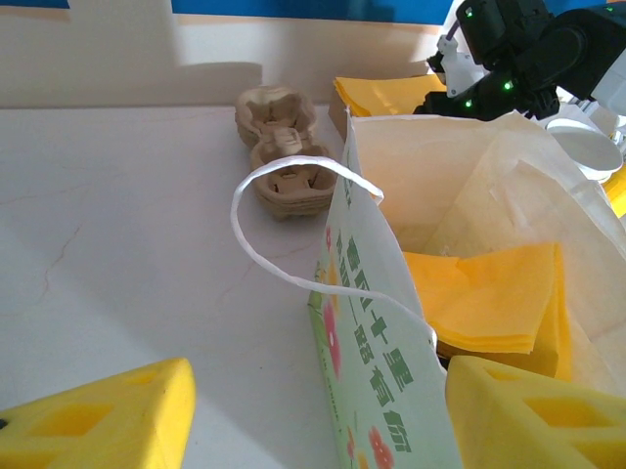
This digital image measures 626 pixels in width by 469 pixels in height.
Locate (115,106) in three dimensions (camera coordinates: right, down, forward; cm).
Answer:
(-30.8, -19.8, 59.4)

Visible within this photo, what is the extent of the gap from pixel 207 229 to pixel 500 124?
341mm

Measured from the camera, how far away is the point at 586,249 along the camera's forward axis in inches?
8.38

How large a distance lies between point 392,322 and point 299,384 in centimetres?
23.4

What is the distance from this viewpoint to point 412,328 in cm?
16.0

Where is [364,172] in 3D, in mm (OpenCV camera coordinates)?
(36, -43, 270)

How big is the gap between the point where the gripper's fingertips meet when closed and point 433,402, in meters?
0.082

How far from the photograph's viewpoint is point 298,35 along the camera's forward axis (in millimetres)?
580

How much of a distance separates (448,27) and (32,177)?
0.650 m

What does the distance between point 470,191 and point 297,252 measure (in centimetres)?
23.0

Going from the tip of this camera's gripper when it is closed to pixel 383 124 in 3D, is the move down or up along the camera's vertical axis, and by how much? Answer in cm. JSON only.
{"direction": "up", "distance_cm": 10.1}

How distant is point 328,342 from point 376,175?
153mm

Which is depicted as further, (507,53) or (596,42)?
(507,53)

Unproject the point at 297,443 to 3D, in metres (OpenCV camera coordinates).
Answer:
(-0.014, 0.191, 0.349)

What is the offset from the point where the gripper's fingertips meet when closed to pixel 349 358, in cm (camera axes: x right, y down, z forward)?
(2.3, 5.0, 16.8)

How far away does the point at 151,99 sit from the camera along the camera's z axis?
1.987ft

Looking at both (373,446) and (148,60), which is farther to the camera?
(148,60)

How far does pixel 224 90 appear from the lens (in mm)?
625

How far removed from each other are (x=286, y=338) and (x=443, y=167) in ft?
0.773

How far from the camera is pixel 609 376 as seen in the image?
20.2 centimetres

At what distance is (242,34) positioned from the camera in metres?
0.560

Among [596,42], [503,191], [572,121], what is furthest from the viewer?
[572,121]

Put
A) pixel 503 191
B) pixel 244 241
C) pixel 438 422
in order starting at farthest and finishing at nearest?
pixel 503 191
pixel 244 241
pixel 438 422

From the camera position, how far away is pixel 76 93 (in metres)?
0.572

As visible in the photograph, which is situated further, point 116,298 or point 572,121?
point 572,121

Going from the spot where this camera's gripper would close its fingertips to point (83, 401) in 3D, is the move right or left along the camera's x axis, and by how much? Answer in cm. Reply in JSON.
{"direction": "left", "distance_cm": 4.5}

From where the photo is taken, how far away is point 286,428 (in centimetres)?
35.5
